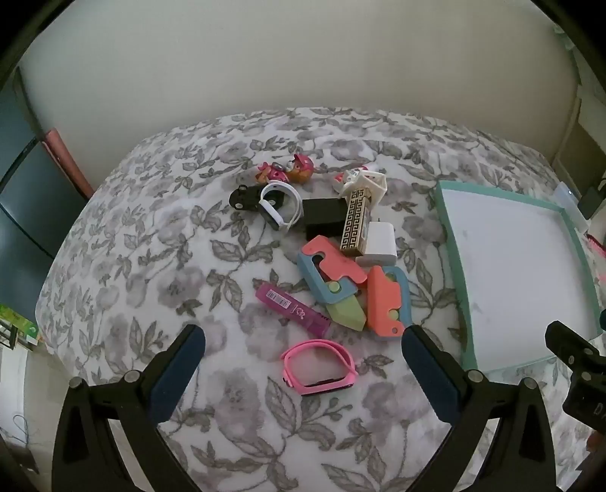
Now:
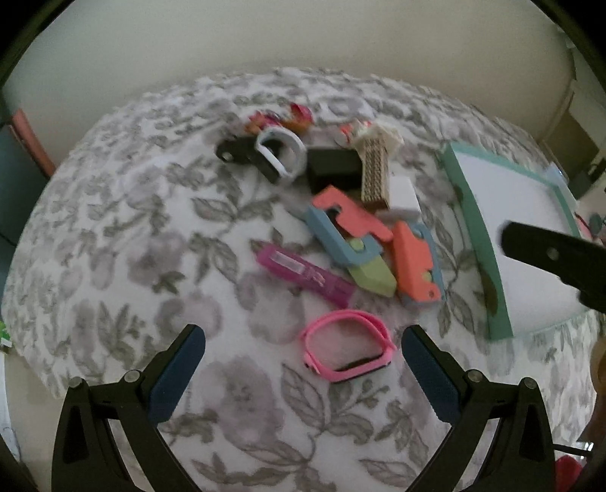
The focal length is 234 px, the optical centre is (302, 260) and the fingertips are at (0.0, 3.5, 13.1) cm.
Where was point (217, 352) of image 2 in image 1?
[221, 364]
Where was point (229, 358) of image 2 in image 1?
[230, 368]
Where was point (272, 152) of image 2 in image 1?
[273, 204]
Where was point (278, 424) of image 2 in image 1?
[260, 423]
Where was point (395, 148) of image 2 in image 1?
[380, 196]
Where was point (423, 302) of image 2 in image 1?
[386, 337]
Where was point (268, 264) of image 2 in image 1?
[264, 299]
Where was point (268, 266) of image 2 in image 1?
[264, 301]
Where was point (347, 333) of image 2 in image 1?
[321, 358]
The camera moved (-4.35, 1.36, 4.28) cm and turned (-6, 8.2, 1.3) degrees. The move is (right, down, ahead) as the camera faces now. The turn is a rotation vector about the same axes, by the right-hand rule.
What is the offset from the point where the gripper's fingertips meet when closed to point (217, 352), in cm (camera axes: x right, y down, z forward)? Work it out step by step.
Same point in image 1: (221, 364)
Lens distortion: too large to triangulate
Estimated depth ≈ 16.0 cm
Right of the camera ≈ -6.4 cm
Down from the camera ≈ 7.1 cm
From the fingertips = (right, down, depth) - fingertips = (-6.4, 7.1, 16.0) - (0.0, 3.5, 13.1) = (-6.4, 3.6, 2.9) cm
Would the fingertips close on that exact spot? no
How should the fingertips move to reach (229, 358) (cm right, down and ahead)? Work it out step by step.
Same point in image 1: (230, 368)
Lens distortion: too large to triangulate
Estimated depth ≈ 15.8 cm
Right of the camera ≈ -5.4 cm
Down from the camera ≈ 7.3 cm
From the fingertips = (right, down, depth) - fingertips = (-5.4, 7.3, 15.8) - (0.0, 3.5, 13.1) = (-5.4, 3.8, 2.7) cm
Would the fingertips close on that exact spot? no
